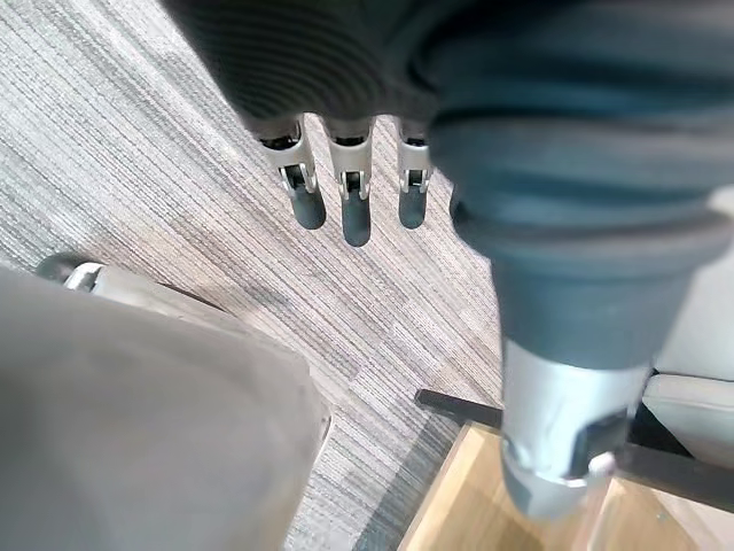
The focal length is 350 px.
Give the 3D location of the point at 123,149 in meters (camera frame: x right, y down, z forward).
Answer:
(-0.281, -0.149, 0.380)

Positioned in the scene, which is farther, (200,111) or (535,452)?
(200,111)

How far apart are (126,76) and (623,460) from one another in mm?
607

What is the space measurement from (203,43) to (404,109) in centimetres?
4.0

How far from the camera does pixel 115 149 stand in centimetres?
37.7

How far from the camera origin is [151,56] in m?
0.395

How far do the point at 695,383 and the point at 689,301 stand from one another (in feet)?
0.395

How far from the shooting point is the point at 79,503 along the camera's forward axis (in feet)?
0.398

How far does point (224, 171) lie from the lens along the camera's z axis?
41.9 centimetres

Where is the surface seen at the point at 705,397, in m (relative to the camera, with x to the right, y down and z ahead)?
(0.453, 0.156, 0.477)

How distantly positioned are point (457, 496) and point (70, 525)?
0.385 metres

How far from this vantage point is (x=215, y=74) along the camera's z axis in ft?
0.251

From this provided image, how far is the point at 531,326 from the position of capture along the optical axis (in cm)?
5.4

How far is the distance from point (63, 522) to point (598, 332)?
0.167 metres

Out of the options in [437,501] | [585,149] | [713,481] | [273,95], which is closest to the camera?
[585,149]

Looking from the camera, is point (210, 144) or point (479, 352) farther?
point (479, 352)

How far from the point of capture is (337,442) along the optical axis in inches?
18.12

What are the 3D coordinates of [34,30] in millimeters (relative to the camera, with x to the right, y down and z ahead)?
(-363, -268, 353)

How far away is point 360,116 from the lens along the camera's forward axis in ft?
0.273

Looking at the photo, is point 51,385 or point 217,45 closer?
point 217,45

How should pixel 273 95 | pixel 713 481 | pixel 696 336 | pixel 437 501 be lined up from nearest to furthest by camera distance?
pixel 273 95 < pixel 713 481 < pixel 437 501 < pixel 696 336

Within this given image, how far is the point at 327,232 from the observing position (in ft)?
1.562

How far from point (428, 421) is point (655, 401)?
352 millimetres
